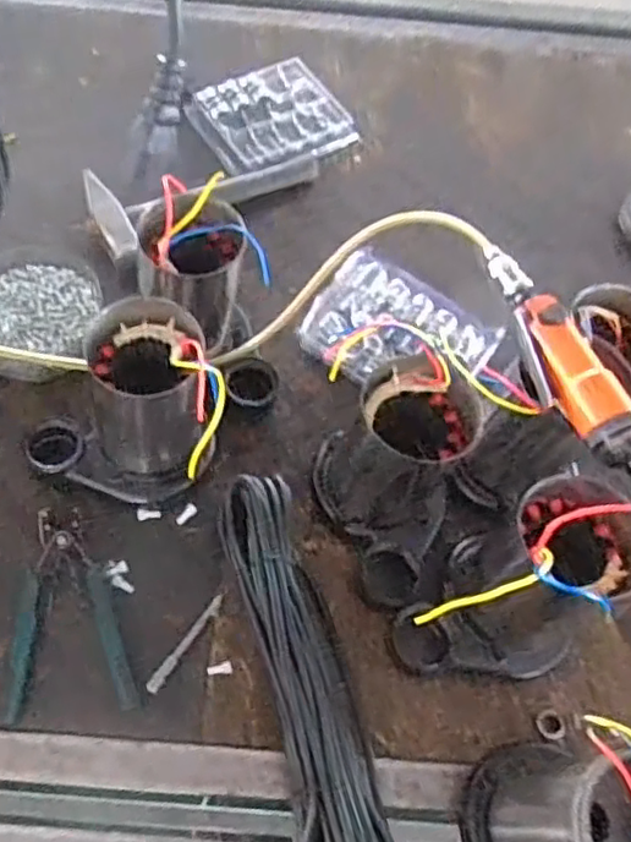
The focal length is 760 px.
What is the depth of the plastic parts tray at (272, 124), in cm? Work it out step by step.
Opposite edges: (203, 142), (337, 99)
Physical span across the line of sight: about 17.4 cm
Apparent span = sqrt((337 - 203)^2 + (142 - 99)^2) = 141 px
Distance = focal length * physical span / apparent span = 760 * 17.4 / 141 = 93.8 cm
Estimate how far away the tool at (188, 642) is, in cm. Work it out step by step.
Opposite edges: (224, 593), (148, 693)
Physical span across the line of sight: about 10.6 cm
Apparent span = sqrt((224 - 148)^2 + (693 - 593)^2) = 126 px
Distance = focal length * physical span / apparent span = 760 * 10.6 / 126 = 63.9 cm
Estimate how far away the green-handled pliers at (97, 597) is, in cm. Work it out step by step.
Opposite edges: (75, 514), (8, 725)
Physical span across the line of sight: about 18.9 cm
Apparent span = sqrt((75 - 8)^2 + (725 - 514)^2) = 221 px
Distance = focal length * physical span / apparent span = 760 * 18.9 / 221 = 65.0 cm
